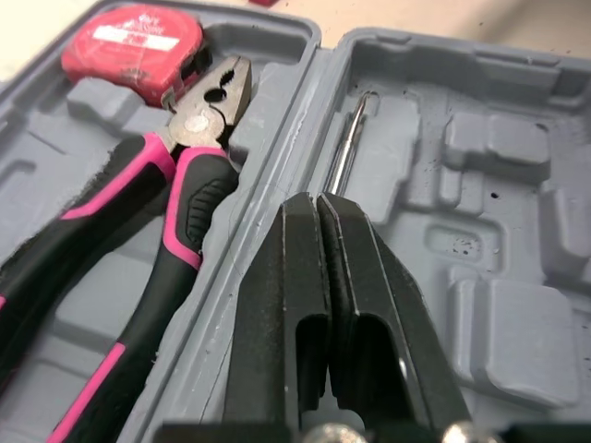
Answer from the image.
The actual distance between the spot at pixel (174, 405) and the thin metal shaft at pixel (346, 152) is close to 9 cm.
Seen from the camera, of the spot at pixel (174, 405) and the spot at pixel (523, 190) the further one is the spot at pixel (523, 190).
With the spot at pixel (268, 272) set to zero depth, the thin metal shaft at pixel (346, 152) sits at 6 cm.
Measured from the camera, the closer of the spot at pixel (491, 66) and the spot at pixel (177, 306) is the spot at pixel (177, 306).
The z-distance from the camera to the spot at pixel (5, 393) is 10 cm.
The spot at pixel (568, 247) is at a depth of 11 cm.
